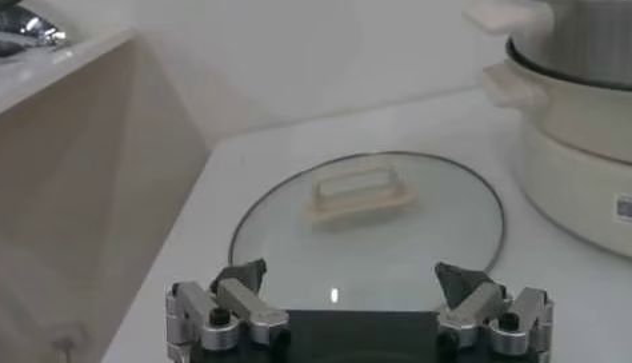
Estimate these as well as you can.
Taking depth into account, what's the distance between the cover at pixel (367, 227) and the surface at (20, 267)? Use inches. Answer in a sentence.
The segment joining the cover at pixel (367, 227) and the surface at (20, 267) has a length of 32.9 inches.
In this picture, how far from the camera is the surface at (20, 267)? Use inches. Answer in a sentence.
The surface at (20, 267) is at a depth of 36.9 inches.
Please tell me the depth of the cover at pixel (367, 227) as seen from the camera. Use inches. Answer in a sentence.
The camera is separated from the cover at pixel (367, 227) by 17.6 inches.
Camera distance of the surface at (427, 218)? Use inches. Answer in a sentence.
The scene depth at the surface at (427, 218) is 17.3 inches.
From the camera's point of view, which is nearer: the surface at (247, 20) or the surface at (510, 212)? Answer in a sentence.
Between the surface at (247, 20) and the surface at (510, 212), the lens is nearest to the surface at (510, 212).
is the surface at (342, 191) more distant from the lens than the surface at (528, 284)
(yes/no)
Yes
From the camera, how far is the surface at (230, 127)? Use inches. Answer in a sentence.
The surface at (230, 127) appears at a camera distance of 29.5 inches.
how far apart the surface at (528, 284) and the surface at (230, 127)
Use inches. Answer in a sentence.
The vector from the surface at (528, 284) to the surface at (230, 127) has a length of 21.3 inches.
